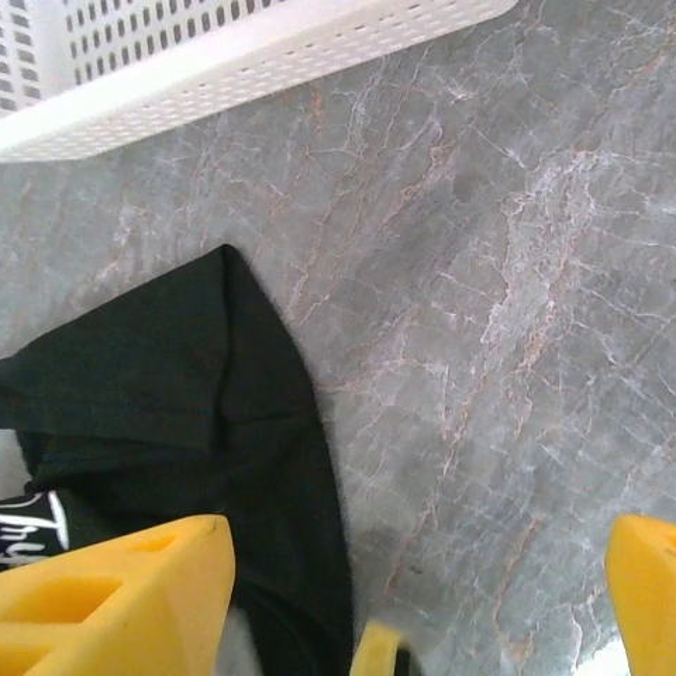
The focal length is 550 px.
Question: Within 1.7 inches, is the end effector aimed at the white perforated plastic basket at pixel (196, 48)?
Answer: no

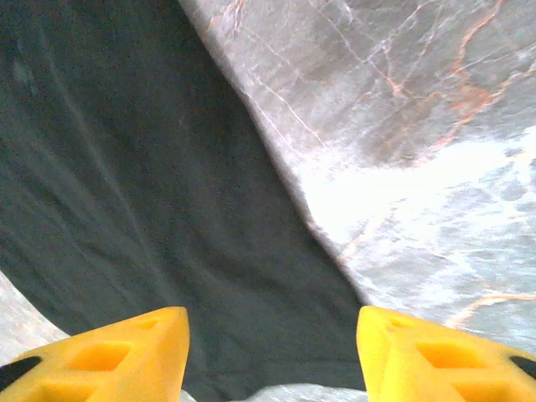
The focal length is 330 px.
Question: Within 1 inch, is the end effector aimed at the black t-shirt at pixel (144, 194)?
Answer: no

